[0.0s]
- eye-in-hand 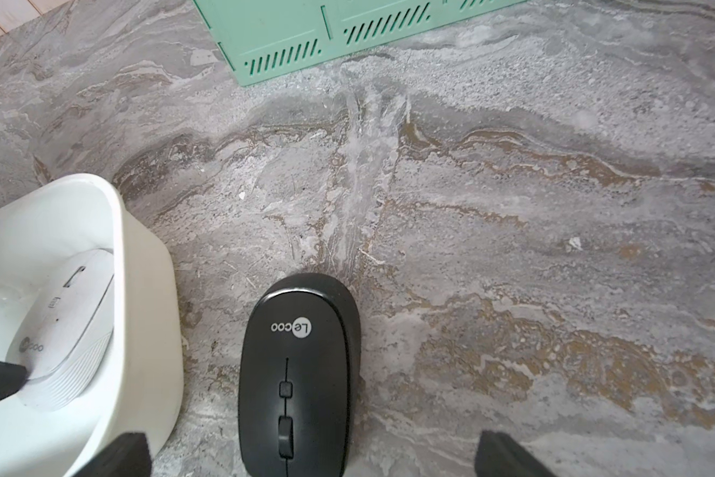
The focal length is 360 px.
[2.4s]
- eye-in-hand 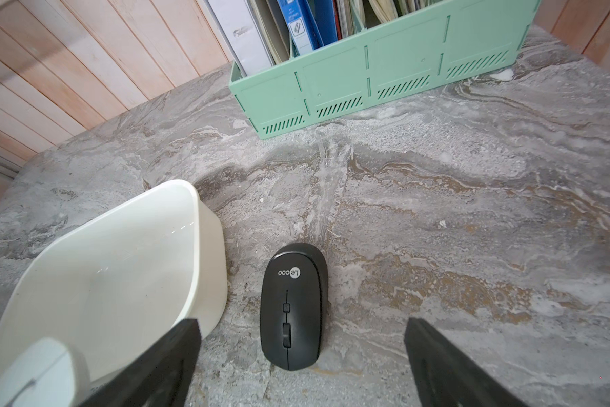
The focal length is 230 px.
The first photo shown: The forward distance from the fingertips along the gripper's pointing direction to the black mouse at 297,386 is 0.06 m.
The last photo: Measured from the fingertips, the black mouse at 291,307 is 0.10 m away.
